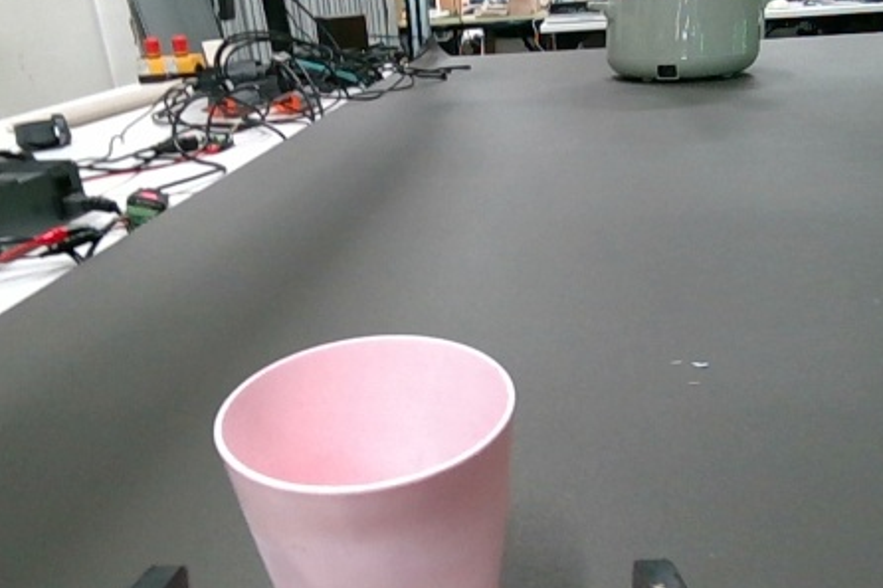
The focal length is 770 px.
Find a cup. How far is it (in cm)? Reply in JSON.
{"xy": [369, 515], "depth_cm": 16.7}
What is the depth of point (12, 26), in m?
2.557
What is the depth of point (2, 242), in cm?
60.2
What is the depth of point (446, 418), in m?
0.230
